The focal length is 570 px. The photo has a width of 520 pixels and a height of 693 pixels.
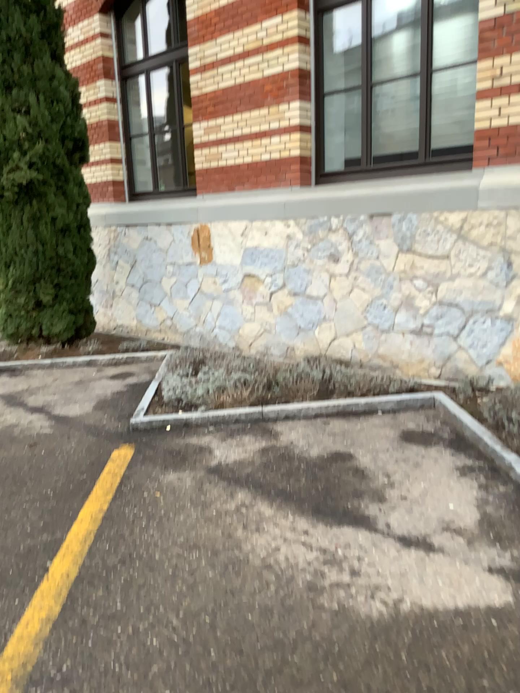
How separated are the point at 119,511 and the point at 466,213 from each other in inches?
130

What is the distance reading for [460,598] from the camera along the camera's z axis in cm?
220

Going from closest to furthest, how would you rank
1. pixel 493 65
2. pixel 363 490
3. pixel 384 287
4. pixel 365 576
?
pixel 365 576
pixel 363 490
pixel 493 65
pixel 384 287

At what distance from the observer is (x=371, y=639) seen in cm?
202

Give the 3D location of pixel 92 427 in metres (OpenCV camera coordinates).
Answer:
(-1.29, 0.69, 4.43)

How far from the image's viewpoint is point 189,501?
3125 millimetres

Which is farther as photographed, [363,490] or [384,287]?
[384,287]

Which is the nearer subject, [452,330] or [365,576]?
[365,576]

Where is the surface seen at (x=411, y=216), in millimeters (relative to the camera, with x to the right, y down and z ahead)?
(1263, -1011, 4738)

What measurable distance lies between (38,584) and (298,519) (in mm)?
1210

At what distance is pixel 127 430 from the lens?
432 cm

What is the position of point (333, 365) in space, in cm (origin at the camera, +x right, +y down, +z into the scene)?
(62, 22, 478)

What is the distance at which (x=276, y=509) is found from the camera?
2.96 metres

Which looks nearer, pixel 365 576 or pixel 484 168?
pixel 365 576

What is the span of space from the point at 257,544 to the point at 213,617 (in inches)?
19.8

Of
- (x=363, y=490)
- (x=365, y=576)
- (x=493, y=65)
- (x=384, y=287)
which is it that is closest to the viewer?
(x=365, y=576)

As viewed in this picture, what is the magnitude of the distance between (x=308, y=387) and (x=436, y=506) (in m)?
1.88

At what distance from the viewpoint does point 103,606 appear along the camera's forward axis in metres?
2.30

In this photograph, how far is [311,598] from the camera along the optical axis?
7.37ft

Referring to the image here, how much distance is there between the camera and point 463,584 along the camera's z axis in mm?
2283

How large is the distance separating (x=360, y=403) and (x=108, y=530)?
7.31ft

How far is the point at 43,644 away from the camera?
2121 mm

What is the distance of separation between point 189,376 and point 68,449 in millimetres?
1192
